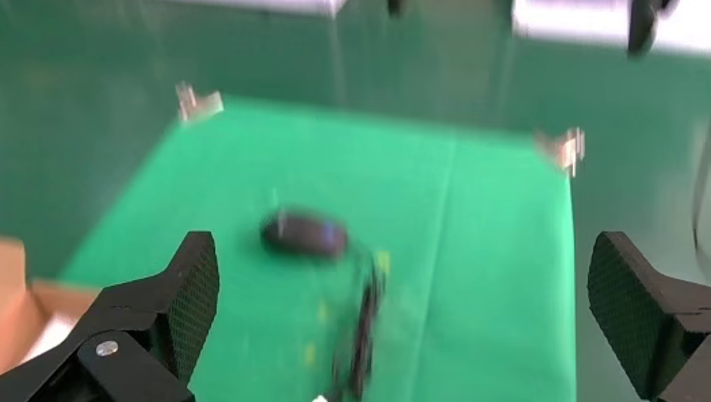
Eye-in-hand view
Q: Pick the farther one: the surface at (6, 303) or the surface at (161, 305). Tell me briefly.
A: Looks like the surface at (6, 303).
Q: Find the distance between the surface at (489, 288) and the camera. No need to be exact. Answer in a sentence.
A: That's 0.64 meters.
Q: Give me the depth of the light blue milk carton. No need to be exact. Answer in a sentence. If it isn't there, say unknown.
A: unknown
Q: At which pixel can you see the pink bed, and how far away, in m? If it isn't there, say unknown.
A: unknown
